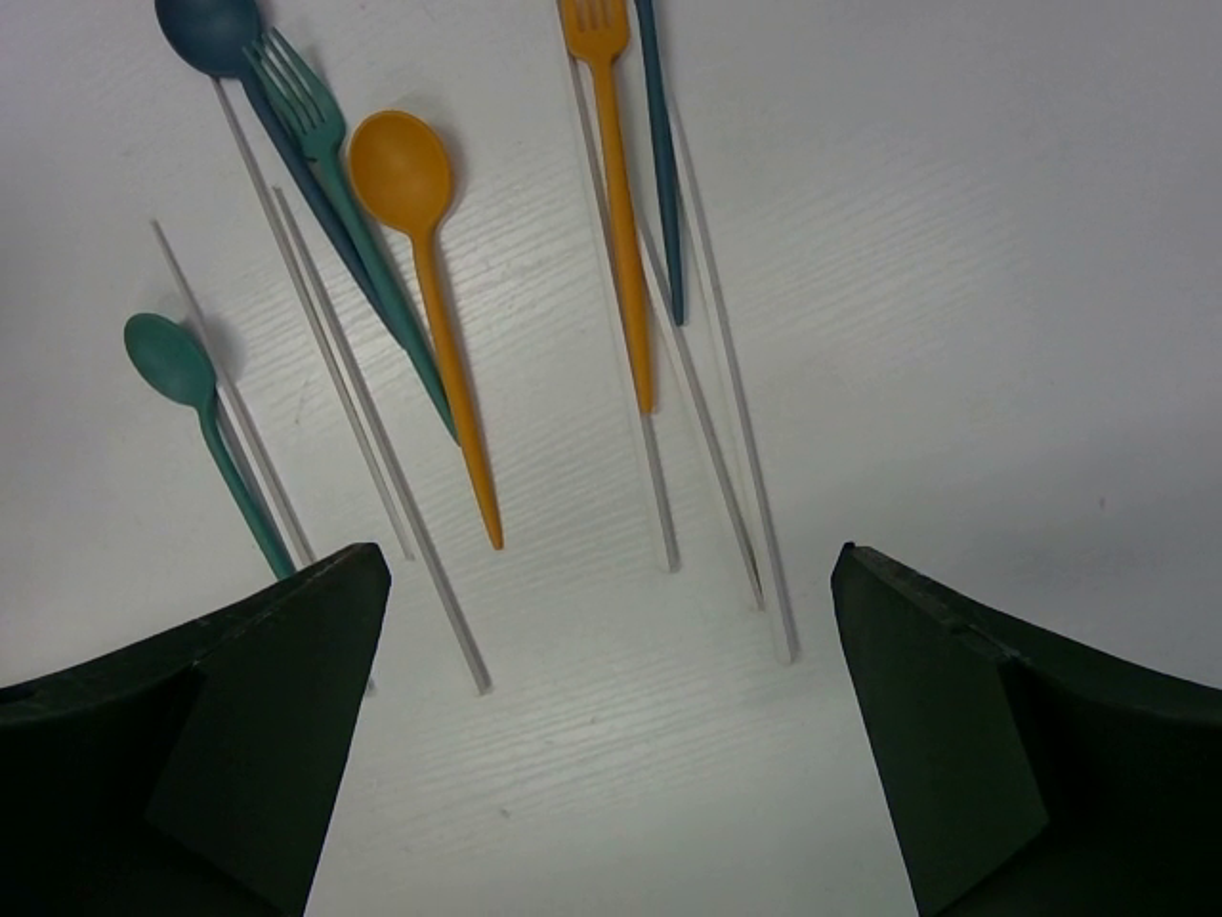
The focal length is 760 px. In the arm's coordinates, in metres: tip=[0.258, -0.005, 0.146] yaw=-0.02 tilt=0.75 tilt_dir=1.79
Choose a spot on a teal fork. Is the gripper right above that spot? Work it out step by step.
Teal fork: at (302, 100)
Spot straight below the gripper: (691, 460)
Error right in the image ≈ -0.160 m
Error up in the image ≈ 0.146 m
Image right, in the arm's axes = (cos(yaw), sin(yaw)) = (cos(-0.02), sin(-0.02)) = (1.000, -0.020)
Image up, in the arm's axes = (-sin(yaw), cos(yaw)) = (0.020, 1.000)
Move = error right × image right + error up × image up = -0.160 × (1.000, -0.020) + 0.146 × (0.020, 1.000) = (-0.157, 0.149) m
Goal = tip + move = (0.258, -0.005) + (-0.157, 0.149) = (0.101, 0.144) m
Distance to move = √((-0.157)² + 0.149²) = 0.216 m
Lined up (within 0.02 m)? 0.216 ≥ 0.02, so no
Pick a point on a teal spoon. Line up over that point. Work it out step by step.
Teal spoon: at (167, 354)
Spot straight below the gripper: (691, 460)
Error right in the image ≈ -0.222 m
Error up in the image ≈ 0.043 m
Image right, in the arm's axes = (cos(yaw), sin(yaw)) = (cos(-0.02), sin(-0.02)) = (1.000, -0.020)
Image up, in the arm's axes = (-sin(yaw), cos(yaw)) = (0.020, 1.000)
Move = error right × image right + error up × image up = -0.222 × (1.000, -0.020) + 0.043 × (0.020, 1.000) = (-0.221, 0.047) m
Goal = tip + move = (0.258, -0.005) + (-0.221, 0.047) = (0.037, 0.042) m
Distance to move = √((-0.221)² + 0.047²) = 0.226 m
Lined up before the move (within 0.02 m)? 0.226 ≥ 0.02, so no
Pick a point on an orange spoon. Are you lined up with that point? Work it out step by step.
Orange spoon: at (396, 153)
Spot straight below the gripper: (691, 460)
Error right in the image ≈ -0.112 m
Error up in the image ≈ 0.119 m
Image right, in the arm's axes = (cos(yaw), sin(yaw)) = (cos(-0.02), sin(-0.02)) = (1.000, -0.020)
Image up, in the arm's axes = (-sin(yaw), cos(yaw)) = (0.020, 1.000)
Move = error right × image right + error up × image up = -0.112 × (1.000, -0.020) + 0.119 × (0.020, 1.000) = (-0.110, 0.121) m
Goal = tip + move = (0.258, -0.005) + (-0.110, 0.121) = (0.148, 0.116) m
Distance to move = √((-0.110)² + 0.121²) = 0.164 m
Lined up (within 0.02 m)? 0.164 ≥ 0.02, so no
